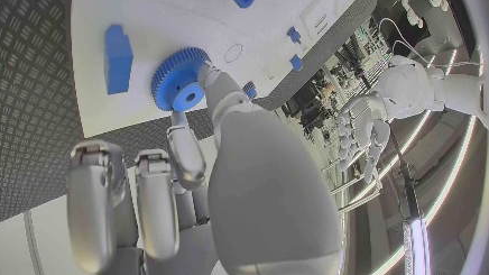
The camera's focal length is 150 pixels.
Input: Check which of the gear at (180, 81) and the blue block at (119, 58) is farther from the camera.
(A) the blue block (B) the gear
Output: B
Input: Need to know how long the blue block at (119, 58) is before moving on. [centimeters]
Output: 3.2 centimeters.
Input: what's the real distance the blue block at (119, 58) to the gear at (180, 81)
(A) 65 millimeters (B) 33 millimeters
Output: A
